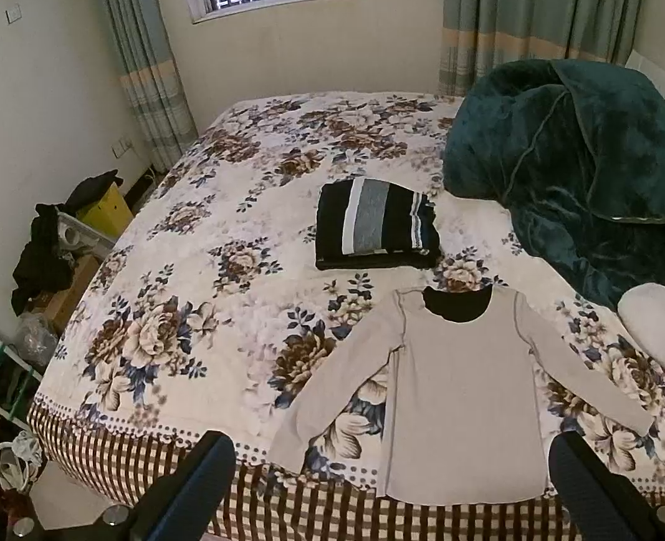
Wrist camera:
**Question:** How far from the camera would you say the surface at [384, 108] is, in centimeters? Return JSON.
**Answer:** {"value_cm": 143.6}

**Question:** Find the real distance, not the image one, between the surface at [375, 4] and the surface at [236, 237]. Measure in centimeters. Return JSON.
**Answer:** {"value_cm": 128.7}

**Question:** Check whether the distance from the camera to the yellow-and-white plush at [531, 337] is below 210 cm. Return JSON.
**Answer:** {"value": null}

